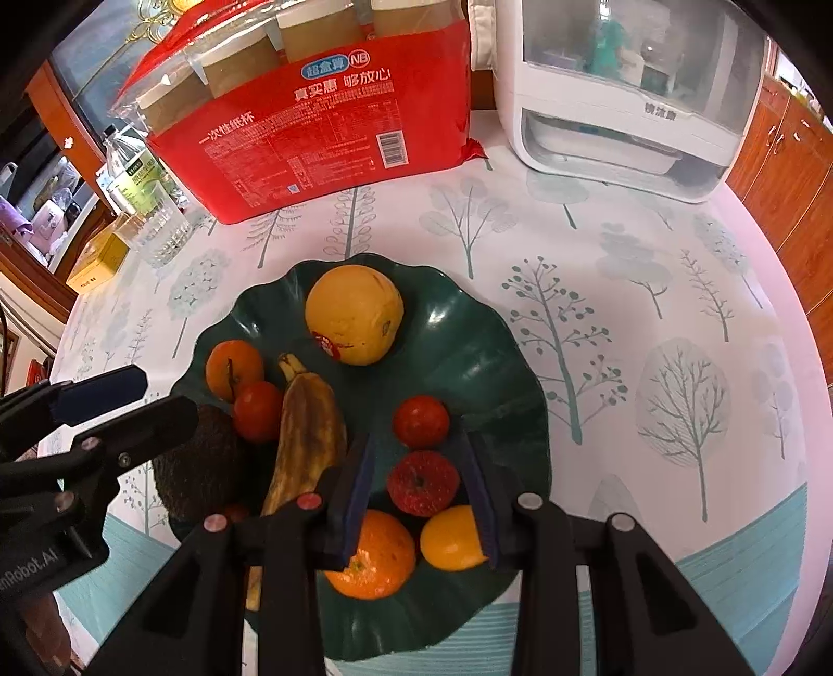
(1) If the photo were read like a map with north at the top, which of the small yellow-orange citrus at pixel (452,538) or the big yellow pomelo-like fruit at pixel (355,314) would be further north?
1: the big yellow pomelo-like fruit
2: the small yellow-orange citrus
Solution: 1
(2) If the robot must leave behind whichever item appears nearer the bottom of the photo, which of the bumpy red lychee-like fruit at pixel (423,482) or the mandarin at pixel (235,369) does it take?
1: the bumpy red lychee-like fruit
2: the mandarin
Solution: 2
(3) Of right or left, which half of the picture contains the mandarin at pixel (235,369)?
1: left
2: right
Solution: 1
(4) If every pixel's x is replaced by image width minus x, does the mandarin at pixel (235,369) then sit to the right or left of the small yellow-orange citrus at pixel (452,538)?
1: right
2: left
Solution: 1
(5) If this picture were rotated 90 degrees clockwise, which of the big yellow pomelo-like fruit at pixel (355,314) or the small yellow-orange citrus at pixel (452,538) would be further left?
1: the big yellow pomelo-like fruit
2: the small yellow-orange citrus
Solution: 2
